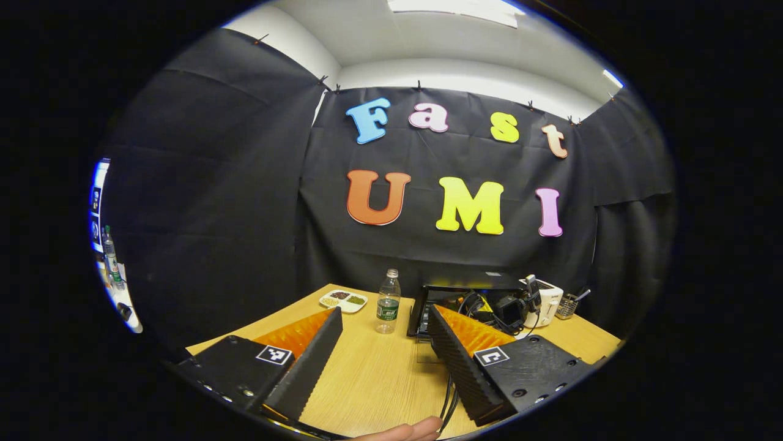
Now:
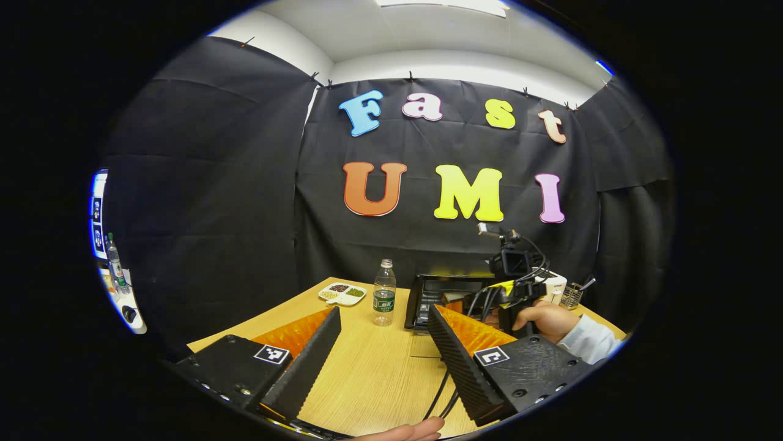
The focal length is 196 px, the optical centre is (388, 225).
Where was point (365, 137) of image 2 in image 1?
[370, 145]
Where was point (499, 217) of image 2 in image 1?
[499, 230]
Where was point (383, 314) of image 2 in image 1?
[386, 322]
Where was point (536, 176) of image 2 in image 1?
[536, 190]
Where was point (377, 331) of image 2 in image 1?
[380, 339]
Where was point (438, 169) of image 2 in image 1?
[441, 181]
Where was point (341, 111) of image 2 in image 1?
[348, 117]
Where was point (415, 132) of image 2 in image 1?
[420, 143]
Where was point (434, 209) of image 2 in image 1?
[436, 220]
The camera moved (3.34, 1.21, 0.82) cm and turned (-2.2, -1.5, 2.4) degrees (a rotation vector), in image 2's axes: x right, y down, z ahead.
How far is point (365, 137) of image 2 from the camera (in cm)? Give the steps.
In image 1: (370, 145)
Lens distortion: too large to triangulate
Depth by eye ≈ 92.3 cm
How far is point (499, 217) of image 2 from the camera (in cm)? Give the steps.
In image 1: (499, 230)
Lens distortion: too large to triangulate
Depth by eye ≈ 80.5 cm
